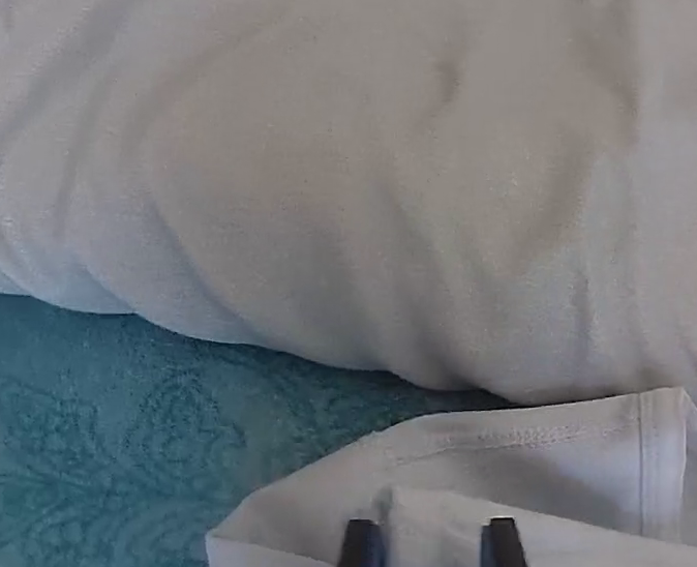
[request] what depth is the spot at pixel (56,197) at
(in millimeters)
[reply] 145 mm
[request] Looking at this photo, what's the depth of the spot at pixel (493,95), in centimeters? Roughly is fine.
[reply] 18 cm
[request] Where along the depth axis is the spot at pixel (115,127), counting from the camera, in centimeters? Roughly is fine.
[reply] 15 cm
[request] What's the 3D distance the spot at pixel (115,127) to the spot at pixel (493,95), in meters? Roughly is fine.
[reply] 0.10 m
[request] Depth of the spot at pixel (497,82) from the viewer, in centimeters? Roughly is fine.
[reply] 18 cm
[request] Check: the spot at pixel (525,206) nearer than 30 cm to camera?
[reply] Yes
